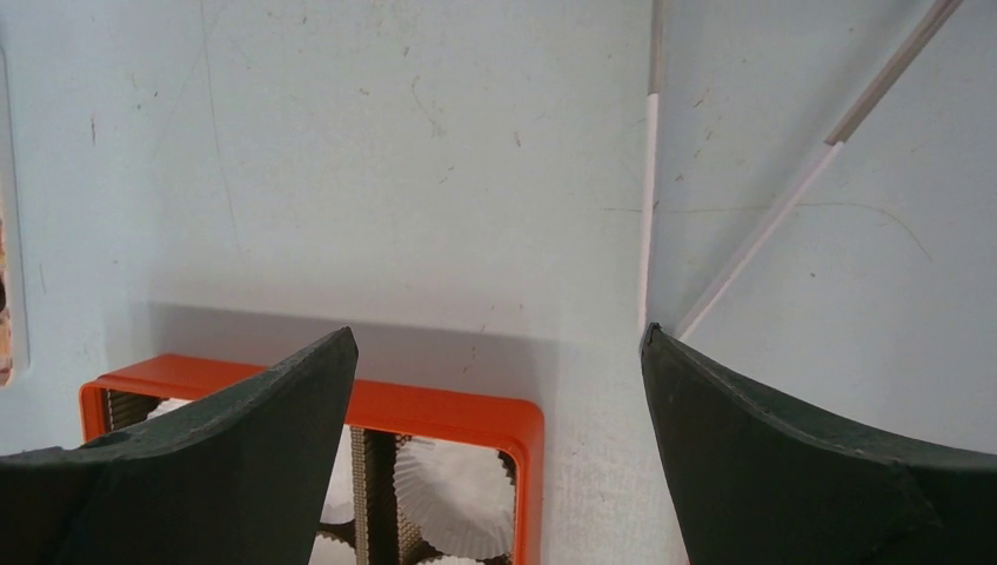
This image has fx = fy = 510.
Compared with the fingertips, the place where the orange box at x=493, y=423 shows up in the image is lower.
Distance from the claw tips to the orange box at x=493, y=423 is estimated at 157 mm.
